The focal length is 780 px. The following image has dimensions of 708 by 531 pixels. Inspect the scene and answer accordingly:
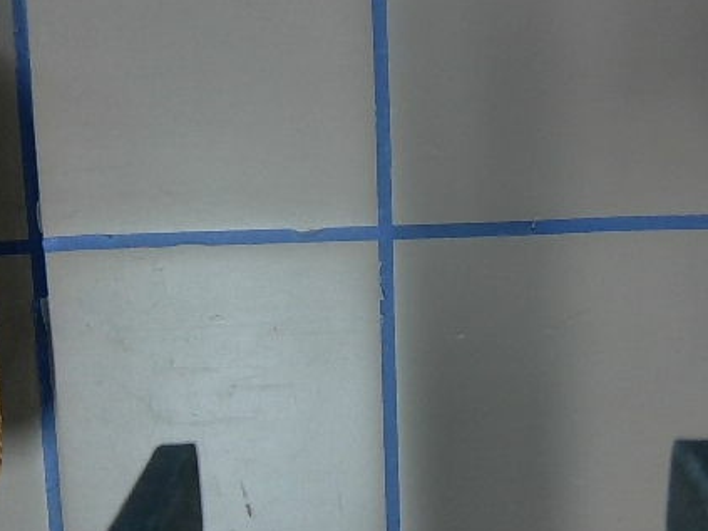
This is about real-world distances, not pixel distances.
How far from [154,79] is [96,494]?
29.0cm

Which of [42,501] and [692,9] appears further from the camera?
[42,501]

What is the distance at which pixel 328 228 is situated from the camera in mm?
533

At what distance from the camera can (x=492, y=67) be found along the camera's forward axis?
0.522m

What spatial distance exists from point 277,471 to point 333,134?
9.30 inches

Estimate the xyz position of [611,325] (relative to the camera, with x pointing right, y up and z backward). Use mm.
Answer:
(178, -42, -535)

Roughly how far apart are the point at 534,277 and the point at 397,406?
0.130m

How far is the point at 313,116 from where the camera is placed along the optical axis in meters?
0.527

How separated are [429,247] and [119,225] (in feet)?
0.692

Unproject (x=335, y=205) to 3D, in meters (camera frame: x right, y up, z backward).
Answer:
(-0.012, 0.041, -0.532)

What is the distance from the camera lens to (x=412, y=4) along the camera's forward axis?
51.9cm

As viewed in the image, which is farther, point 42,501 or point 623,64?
point 42,501

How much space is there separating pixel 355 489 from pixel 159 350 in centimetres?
16.7

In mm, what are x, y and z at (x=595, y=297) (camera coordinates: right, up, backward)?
(165, -22, -533)

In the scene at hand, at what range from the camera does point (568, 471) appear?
54.4 cm

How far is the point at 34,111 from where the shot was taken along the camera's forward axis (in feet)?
1.743

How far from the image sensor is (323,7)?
20.51 inches

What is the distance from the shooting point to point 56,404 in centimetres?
54.8

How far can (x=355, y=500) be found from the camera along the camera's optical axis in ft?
1.802

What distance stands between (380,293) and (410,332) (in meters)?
0.034
